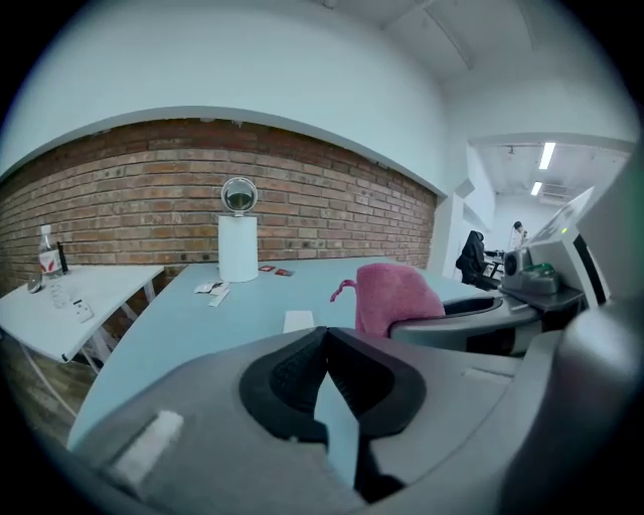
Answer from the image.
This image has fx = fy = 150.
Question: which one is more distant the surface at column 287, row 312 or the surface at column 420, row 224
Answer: the surface at column 420, row 224

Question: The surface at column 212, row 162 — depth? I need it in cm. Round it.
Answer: 53 centimeters

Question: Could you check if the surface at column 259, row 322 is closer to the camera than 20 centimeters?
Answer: no

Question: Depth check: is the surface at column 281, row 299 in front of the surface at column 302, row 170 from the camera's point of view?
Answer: yes

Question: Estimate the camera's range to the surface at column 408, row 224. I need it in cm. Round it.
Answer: 123 centimeters

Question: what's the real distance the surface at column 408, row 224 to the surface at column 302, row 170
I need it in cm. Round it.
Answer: 101 centimeters

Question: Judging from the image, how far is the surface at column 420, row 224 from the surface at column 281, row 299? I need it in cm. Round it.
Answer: 147 centimeters

